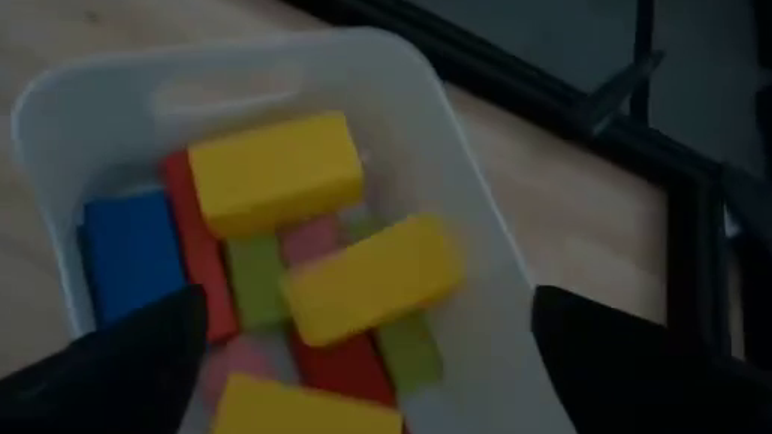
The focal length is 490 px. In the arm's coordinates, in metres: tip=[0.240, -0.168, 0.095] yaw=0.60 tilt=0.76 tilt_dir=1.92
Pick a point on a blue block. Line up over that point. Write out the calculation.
Blue block: pixel (126, 257)
Going straight down, the gripper lands at: (310, 343)
Offset right in the image ≈ -0.068 m
Offset up in the image ≈ 0.030 m
Image right, in the arm's axes = (cos(yaw), sin(yaw)) = (cos(0.60), sin(0.60)) = (0.825, 0.565)
Image up, in the arm's axes = (-sin(yaw), cos(yaw)) = (-0.565, 0.825)
Move = offset right × image right + offset up × image up = -0.068 × (0.825, 0.565) + 0.030 × (-0.565, 0.825) = (-0.073, -0.014) m
New position = tip + move = (0.240, -0.168) + (-0.073, -0.014) = (0.167, -0.182) m
Distance to move = √((-0.073)² + (-0.014)²) = 0.074 m
Lined up to begin with (within 0.02 m)? 0.074 ≥ 0.02, so no
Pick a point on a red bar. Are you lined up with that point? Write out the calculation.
Red bar: pixel (197, 257)
Going straight down, the gripper lands at: (310, 343)
Offset right in the image ≈ -0.043 m
Offset up in the image ≈ 0.032 m
Image right, in the arm's axes = (cos(yaw), sin(yaw)) = (cos(0.60), sin(0.60)) = (0.825, 0.565)
Image up, in the arm's axes = (-sin(yaw), cos(yaw)) = (-0.565, 0.825)
Move = offset right × image right + offset up × image up = -0.043 × (0.825, 0.565) + 0.032 × (-0.565, 0.825) = (-0.054, 0.002) m
New position = tip + move = (0.240, -0.168) + (-0.054, 0.002) = (0.186, -0.166) m
Distance to move = √((-0.054)² + 0.002²) = 0.054 m
Lined up (within 0.02 m)? 0.054 ≥ 0.02, so no
